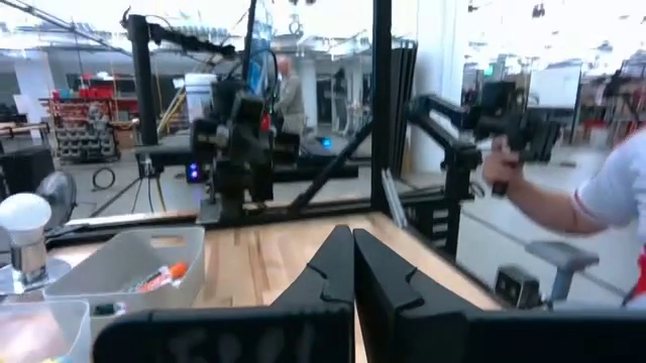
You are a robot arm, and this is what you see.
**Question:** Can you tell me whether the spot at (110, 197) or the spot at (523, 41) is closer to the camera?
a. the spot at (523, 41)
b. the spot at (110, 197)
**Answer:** b

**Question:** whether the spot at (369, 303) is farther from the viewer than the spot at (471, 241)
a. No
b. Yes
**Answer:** a

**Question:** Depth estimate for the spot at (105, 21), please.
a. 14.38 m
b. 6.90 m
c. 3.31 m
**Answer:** c

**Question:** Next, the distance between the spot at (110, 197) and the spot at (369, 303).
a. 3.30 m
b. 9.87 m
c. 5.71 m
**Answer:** a

